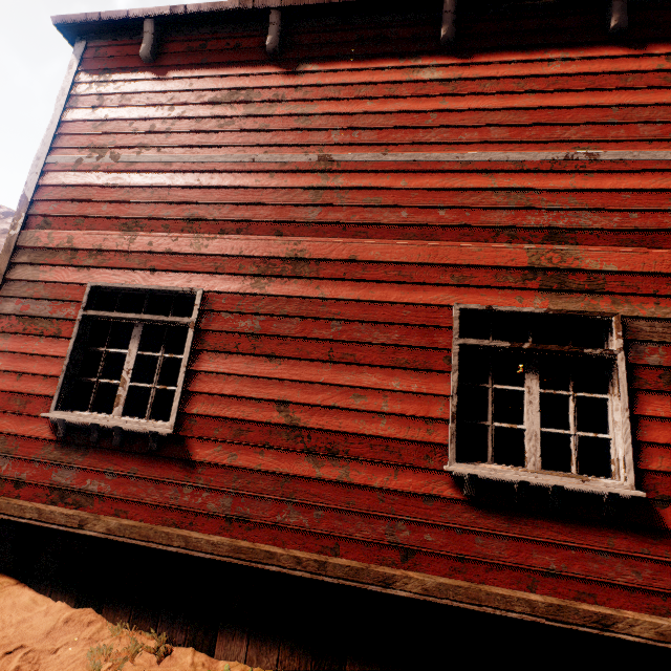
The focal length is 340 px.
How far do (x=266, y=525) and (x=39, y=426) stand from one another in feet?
8.71

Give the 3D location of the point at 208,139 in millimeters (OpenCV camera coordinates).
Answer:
(-1560, -2395, 4109)

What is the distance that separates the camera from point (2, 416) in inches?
142

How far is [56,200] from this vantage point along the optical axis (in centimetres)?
422

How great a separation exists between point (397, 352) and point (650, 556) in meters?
2.45

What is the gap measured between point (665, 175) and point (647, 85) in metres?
1.07

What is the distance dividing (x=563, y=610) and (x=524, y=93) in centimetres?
484

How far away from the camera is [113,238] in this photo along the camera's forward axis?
3.94 metres

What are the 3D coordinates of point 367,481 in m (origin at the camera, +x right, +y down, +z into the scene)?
(0.28, 1.29, 2.95)

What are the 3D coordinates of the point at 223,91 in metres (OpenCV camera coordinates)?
(-1.42, -3.10, 4.27)

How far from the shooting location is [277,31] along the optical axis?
166 inches

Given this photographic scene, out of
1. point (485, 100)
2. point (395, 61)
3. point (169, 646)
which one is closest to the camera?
point (169, 646)

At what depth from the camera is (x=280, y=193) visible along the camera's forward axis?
379 cm

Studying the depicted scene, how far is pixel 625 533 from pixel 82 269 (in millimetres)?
5858

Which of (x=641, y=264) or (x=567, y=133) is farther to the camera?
(x=567, y=133)

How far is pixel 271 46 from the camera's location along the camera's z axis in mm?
4203

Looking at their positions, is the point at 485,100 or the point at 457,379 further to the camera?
the point at 485,100

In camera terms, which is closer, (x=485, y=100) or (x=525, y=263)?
(x=525, y=263)

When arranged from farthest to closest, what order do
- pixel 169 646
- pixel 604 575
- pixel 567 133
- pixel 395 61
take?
1. pixel 395 61
2. pixel 567 133
3. pixel 169 646
4. pixel 604 575

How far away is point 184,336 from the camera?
146 inches

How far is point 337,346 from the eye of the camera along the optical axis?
10.8ft

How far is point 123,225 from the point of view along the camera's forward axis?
3992mm

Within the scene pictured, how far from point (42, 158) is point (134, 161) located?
4.41 ft
